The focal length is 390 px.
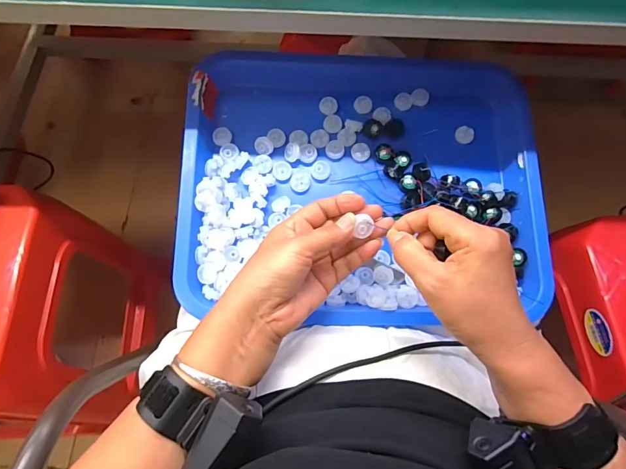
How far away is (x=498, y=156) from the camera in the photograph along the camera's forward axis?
0.470 m

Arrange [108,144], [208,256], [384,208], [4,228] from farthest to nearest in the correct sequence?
[108,144] > [4,228] > [384,208] > [208,256]

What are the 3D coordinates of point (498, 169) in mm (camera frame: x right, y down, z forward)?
(219, -77, 469)

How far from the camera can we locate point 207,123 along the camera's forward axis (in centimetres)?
43.7

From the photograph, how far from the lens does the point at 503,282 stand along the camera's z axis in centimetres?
27.2

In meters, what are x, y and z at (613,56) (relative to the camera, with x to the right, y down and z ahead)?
(0.879, -0.521, 1.171)

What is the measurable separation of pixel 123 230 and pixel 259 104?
73.5 cm

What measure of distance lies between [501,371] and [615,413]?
0.730 ft

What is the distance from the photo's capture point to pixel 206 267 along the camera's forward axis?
396 millimetres

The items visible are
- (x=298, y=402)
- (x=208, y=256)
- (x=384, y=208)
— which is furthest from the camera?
(x=384, y=208)

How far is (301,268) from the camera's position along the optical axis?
0.298 m

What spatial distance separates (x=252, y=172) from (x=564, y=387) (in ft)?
1.097

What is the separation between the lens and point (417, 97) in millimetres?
472

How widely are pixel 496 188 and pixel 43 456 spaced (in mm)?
498

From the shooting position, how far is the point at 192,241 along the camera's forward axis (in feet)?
1.301

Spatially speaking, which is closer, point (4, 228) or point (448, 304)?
point (448, 304)

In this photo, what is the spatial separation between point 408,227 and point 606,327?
372mm

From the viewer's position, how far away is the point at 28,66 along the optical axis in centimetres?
113.0

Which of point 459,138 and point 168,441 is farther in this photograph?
point 459,138

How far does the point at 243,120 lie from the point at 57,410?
34.8cm

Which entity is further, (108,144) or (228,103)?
(108,144)

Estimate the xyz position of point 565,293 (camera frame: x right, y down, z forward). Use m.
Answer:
(0.360, 0.085, 0.569)

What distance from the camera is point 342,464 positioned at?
0.706ft
